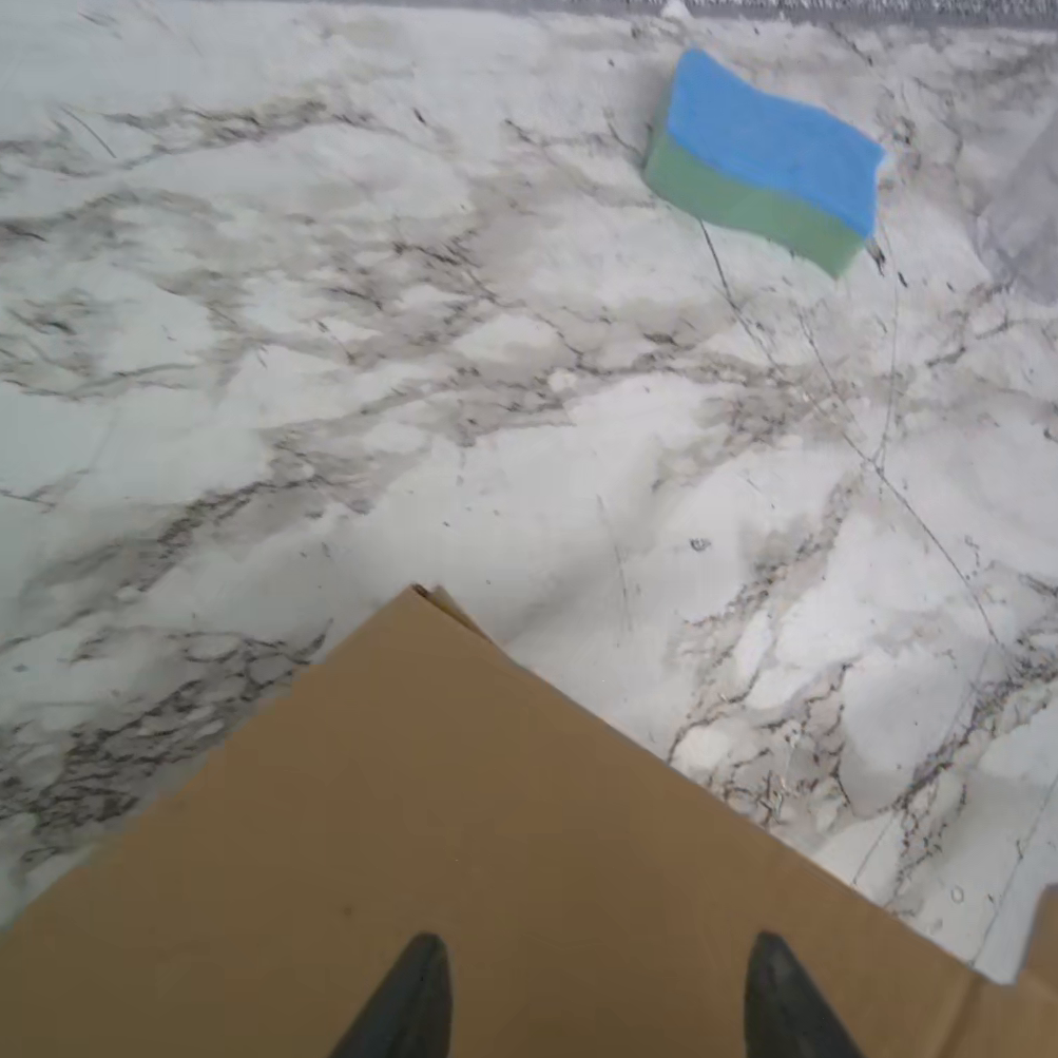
Q: If I pad the canvas so the sponge ends up centred, which side needs no padding, right or left?
A: left
Q: If the camera had to dodge the sponge, which way should it dodge, right or left?
A: left
Q: If the robot shifts sideways to the camera's right, does it go toward or away from the brown cardboard box at pixel <136, 961>?
A: away from
